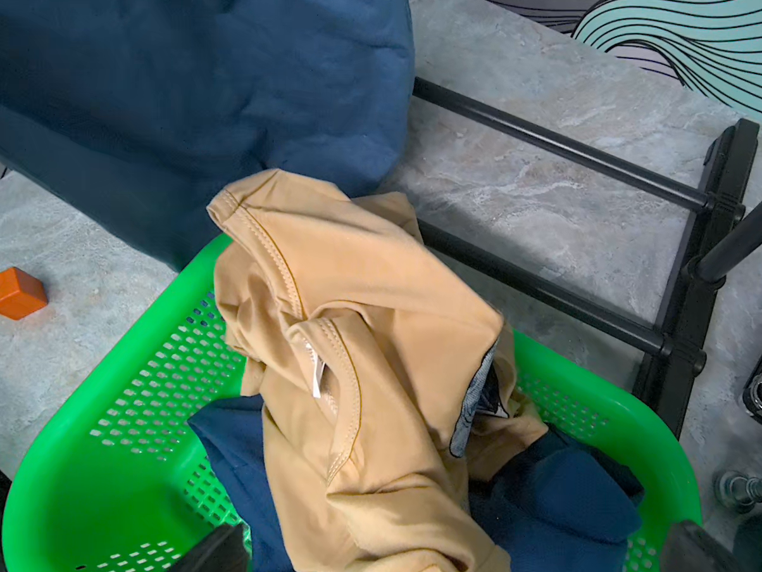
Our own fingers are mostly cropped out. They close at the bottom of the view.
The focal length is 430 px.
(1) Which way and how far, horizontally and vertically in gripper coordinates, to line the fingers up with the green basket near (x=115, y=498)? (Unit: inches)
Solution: 9.2 in to the left, 6.3 in down
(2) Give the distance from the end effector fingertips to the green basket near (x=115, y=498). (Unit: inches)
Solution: 12.6 in
